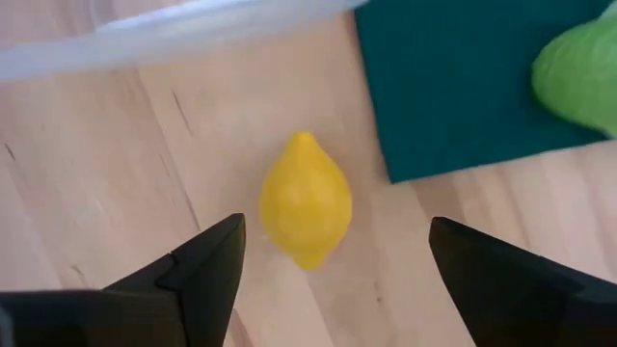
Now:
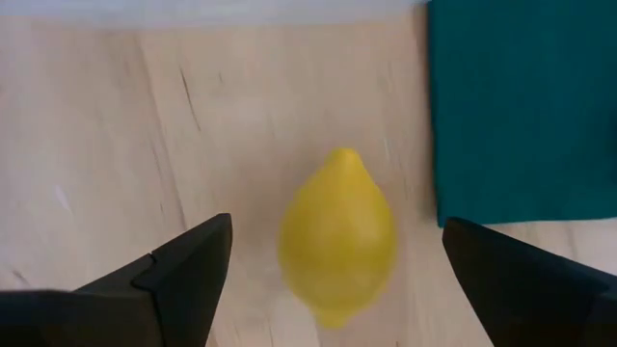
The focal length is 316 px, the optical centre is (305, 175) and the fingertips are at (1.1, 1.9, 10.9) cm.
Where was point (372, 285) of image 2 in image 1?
[335, 233]
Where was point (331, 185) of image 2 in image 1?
[291, 161]
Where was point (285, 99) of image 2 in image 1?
[255, 102]
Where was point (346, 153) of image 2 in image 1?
[301, 135]
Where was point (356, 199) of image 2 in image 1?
[310, 168]
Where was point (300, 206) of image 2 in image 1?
[272, 181]
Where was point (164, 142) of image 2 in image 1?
[167, 148]
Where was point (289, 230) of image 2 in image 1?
[266, 200]
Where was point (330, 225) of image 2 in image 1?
[295, 193]
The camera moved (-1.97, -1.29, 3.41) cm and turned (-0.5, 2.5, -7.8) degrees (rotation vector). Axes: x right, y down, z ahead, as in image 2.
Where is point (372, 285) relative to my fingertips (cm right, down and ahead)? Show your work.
Same point in image 1: (335, 233)
Lens distortion: small
Corrected for the turn = (335, 233) rotated by (0.5, -2.5, 7.8) degrees = (313, 233)
Shift in x = 313 - 372 = -59 px
Pixels from centre = 313 - 305 = 8 px
Depth = (focal length * move right - pixels from centre * move ahead) / shift = (316 * (-1.97) - 8 * 3.41) / (-59) = (-622.52 - 27.28) / (-59) = -649.8 / (-59) = 11.0 cm
Right of the camera = (x - centre x) * depth / focal length = (372 - 305) * 11.0 / 316 = 2.3 cm
Down from the camera = (y - centre y) * depth / focal length = (285 - 175) * 11.0 / 316 = 3.8 cm
Offset = (right, down, depth) - fingertips = (2.3, 3.8, 11.0) - (1.1, 1.9, 10.9) = (1.2, 1.9, 0.1) cm
Between the fingers? no
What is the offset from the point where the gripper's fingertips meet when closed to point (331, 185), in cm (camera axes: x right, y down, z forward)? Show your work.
Same point in image 1: (291, 161)
Lens distortion: small
Corrected for the turn = (291, 161) rotated by (0.5, -2.5, 7.8) degrees = (279, 155)
Shift in x = 279 - 331 = -52 px
Pixels from centre = 279 - 305 = -26 px
Depth = (focal length * move right - pixels from centre * move ahead) / shift = (316 * (-1.97) - (-26) * 3.41) / (-52) = (-622.52 - (-88.66)) / (-52) = -533.86 / (-52) = 10.3 cm
Right of the camera = (x - centre x) * depth / focal length = (331 - 305) * 10.3 / 316 = 0.8 cm
Down from the camera = (y - centre y) * depth / focal length = (185 - 175) * 10.3 / 316 = 0.3 cm
Offset = (right, down, depth) - fingertips = (0.8, 0.3, 10.3) - (1.1, 1.9, 10.9) = (-0.3, -1.6, -0.6) cm
Between the fingers? maybe
